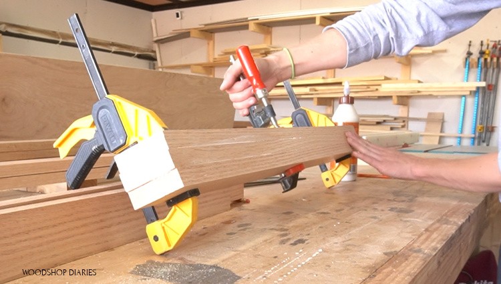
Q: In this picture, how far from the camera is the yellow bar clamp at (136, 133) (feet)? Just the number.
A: 4.3
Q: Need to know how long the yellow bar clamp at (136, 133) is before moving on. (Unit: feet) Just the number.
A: 1.1
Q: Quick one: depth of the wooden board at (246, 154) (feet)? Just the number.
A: 4.7
